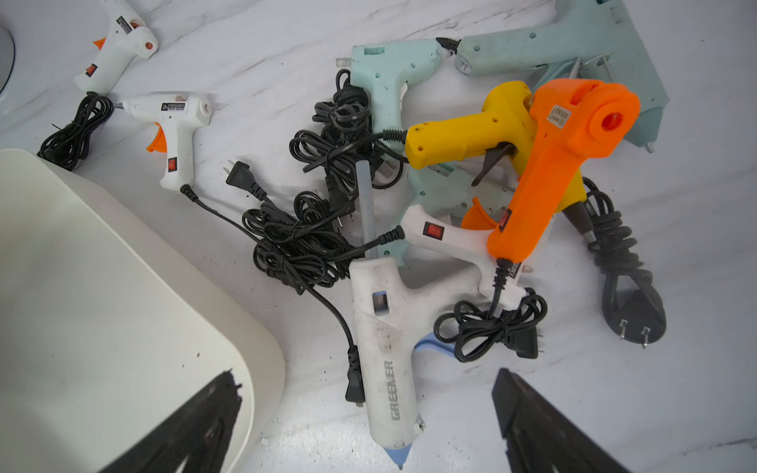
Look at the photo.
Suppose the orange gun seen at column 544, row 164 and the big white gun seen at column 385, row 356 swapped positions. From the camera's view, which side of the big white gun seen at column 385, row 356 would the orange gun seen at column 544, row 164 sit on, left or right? left
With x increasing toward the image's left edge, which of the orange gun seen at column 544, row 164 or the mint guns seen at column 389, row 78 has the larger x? the mint guns
